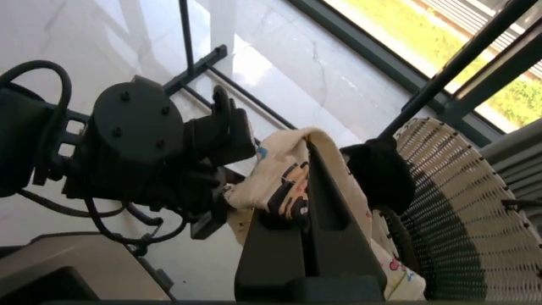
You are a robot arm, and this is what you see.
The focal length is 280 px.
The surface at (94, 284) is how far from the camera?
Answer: approx. 537 mm
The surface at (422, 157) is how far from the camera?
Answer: approx. 669 mm
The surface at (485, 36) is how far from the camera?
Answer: approx. 449 mm
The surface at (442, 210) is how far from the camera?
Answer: approx. 674 mm
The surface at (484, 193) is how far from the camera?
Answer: approx. 593 mm
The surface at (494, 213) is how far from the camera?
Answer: approx. 582 mm
